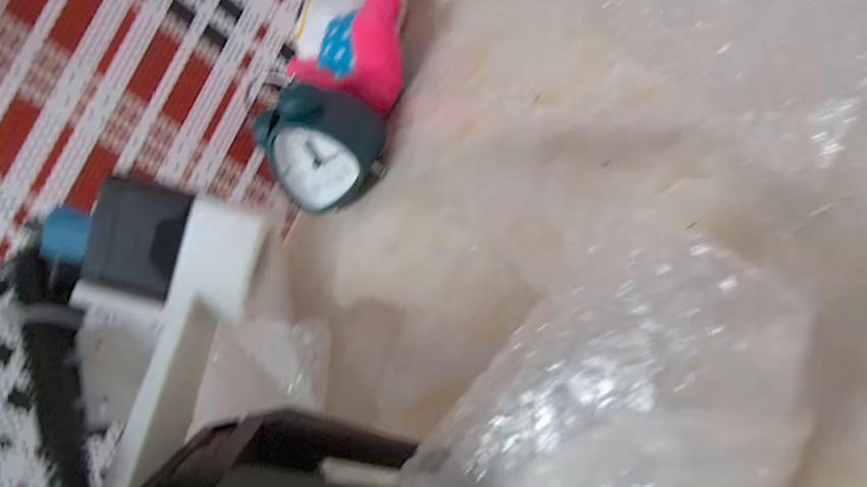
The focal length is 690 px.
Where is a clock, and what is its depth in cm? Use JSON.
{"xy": [318, 137], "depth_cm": 53.8}
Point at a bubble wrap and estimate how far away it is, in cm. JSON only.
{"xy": [631, 425], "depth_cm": 19.0}
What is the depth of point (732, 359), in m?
0.189
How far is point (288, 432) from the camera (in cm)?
24.3
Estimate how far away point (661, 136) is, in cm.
34.1
